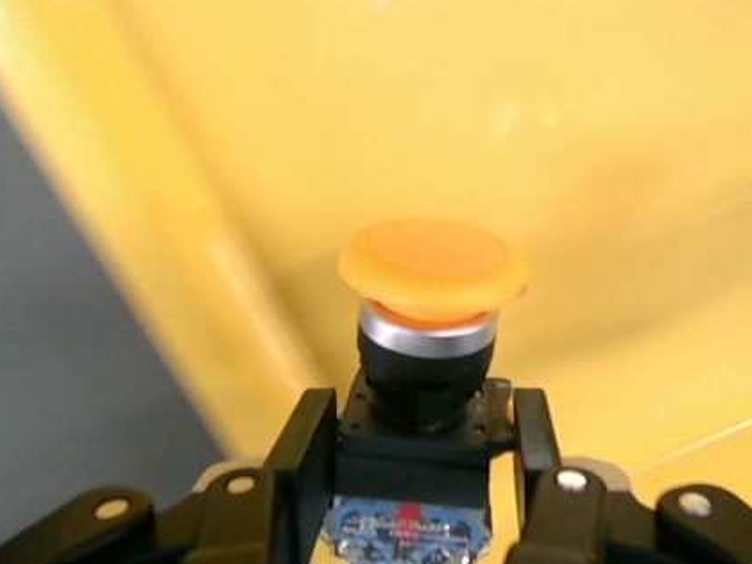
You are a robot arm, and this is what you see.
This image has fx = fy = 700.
Question: From this photo, how wide is the yellow button? A rough figure will do. Say it as you would aloud.
Answer: Four centimetres

